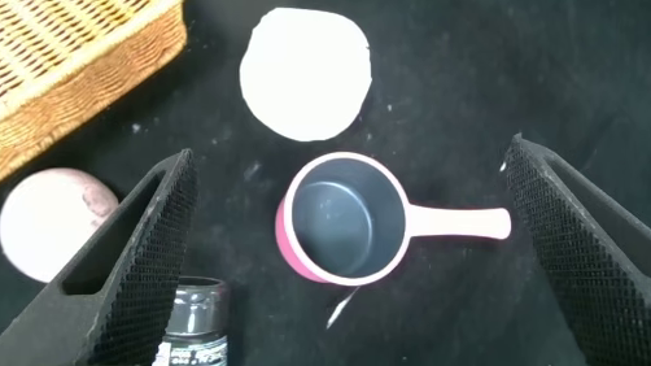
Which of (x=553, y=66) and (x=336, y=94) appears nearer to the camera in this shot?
(x=336, y=94)

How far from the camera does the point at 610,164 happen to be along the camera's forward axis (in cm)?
42.8

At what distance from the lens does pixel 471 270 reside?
13.81 inches

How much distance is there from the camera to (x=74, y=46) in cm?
29.8

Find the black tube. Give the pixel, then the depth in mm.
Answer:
(189, 343), 237 mm

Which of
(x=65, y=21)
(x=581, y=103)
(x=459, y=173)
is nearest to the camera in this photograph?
(x=65, y=21)

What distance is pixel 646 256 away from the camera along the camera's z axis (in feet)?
0.266

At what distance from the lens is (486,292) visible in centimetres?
34.9

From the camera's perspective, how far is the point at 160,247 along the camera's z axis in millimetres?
94

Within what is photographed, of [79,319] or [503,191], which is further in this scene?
[503,191]

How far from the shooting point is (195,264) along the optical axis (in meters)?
0.290

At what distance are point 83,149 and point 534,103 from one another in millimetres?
406

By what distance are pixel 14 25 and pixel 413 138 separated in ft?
1.042

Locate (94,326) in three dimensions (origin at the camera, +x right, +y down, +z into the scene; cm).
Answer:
(-3.8, 2.3, 6.8)

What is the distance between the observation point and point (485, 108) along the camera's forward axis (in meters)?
0.401

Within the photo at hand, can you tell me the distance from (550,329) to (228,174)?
296 mm

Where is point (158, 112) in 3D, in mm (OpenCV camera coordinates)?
(-125, -53, 310)

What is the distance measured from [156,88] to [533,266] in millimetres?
347
